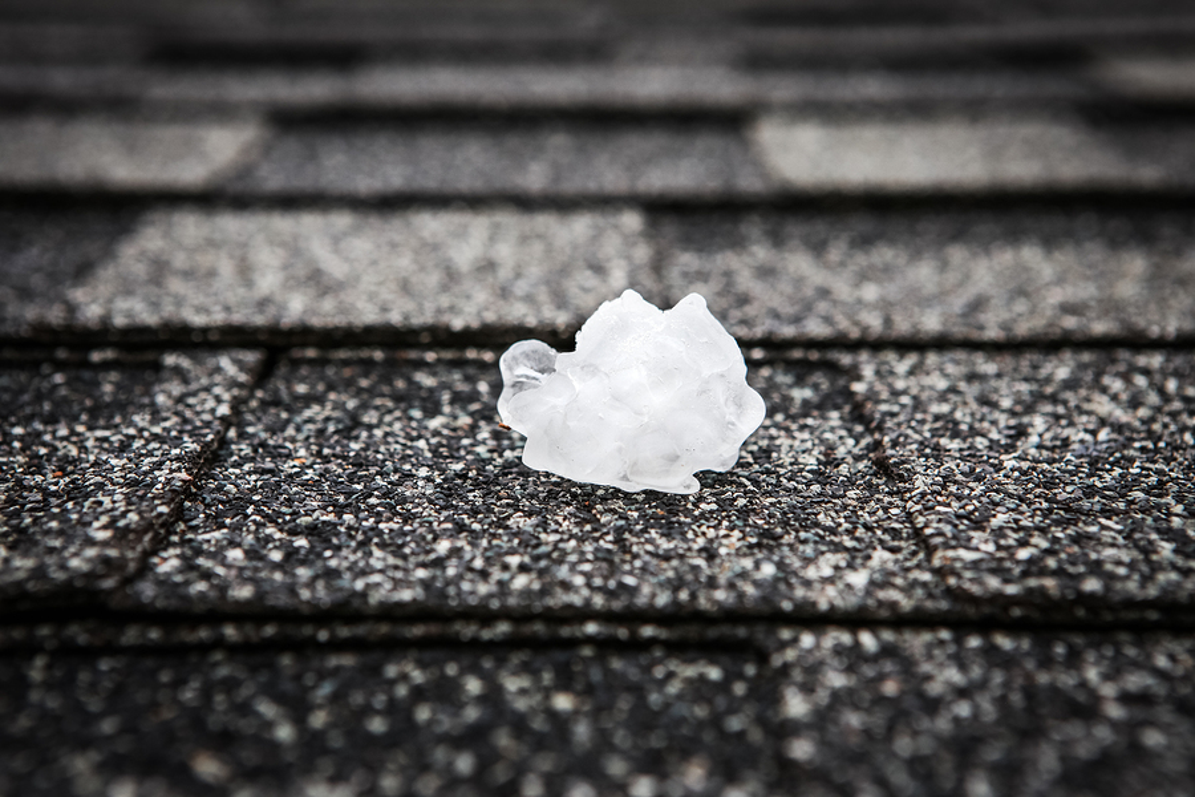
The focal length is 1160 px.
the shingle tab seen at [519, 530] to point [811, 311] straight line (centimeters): 12.0
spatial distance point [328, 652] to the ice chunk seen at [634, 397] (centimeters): 7.6
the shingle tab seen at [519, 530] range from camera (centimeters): 22.3
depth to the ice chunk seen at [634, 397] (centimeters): 23.0
